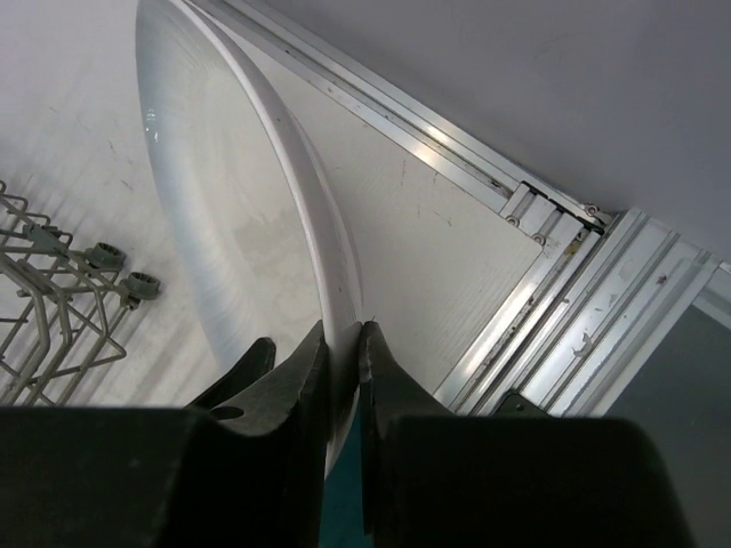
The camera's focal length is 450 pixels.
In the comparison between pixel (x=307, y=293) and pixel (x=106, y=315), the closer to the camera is pixel (x=307, y=293).
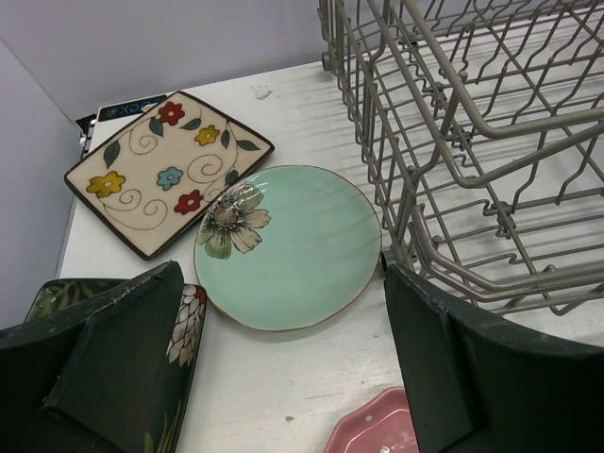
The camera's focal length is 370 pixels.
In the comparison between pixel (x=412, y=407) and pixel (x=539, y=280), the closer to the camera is pixel (x=412, y=407).
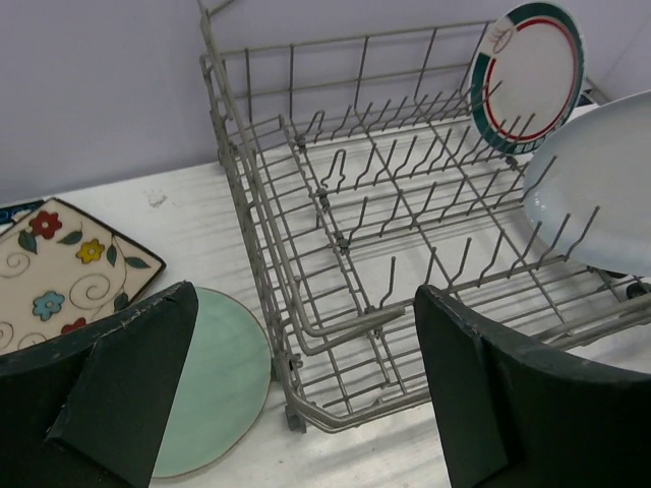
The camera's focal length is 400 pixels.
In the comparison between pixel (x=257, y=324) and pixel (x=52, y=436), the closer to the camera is pixel (x=52, y=436).
